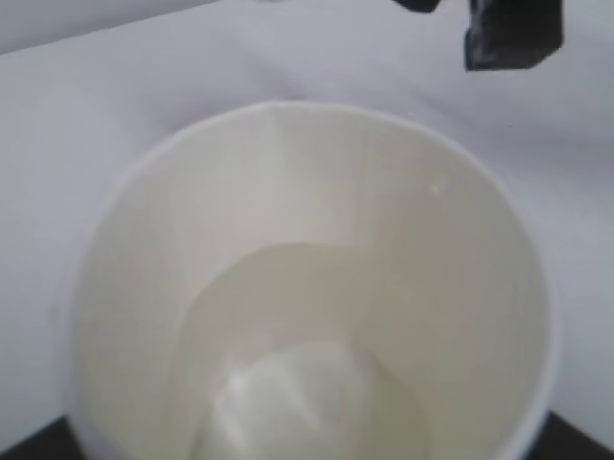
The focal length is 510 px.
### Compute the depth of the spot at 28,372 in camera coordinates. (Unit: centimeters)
approx. 19.4 centimeters

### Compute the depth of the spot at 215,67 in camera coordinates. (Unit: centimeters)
approx. 36.3 centimeters

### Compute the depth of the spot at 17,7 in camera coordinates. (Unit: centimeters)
approx. 36.3 centimeters

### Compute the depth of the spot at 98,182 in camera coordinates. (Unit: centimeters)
approx. 27.3 centimeters

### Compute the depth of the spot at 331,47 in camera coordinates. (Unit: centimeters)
approx. 38.8 centimeters

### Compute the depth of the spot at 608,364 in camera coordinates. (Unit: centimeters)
approx. 20.2 centimeters

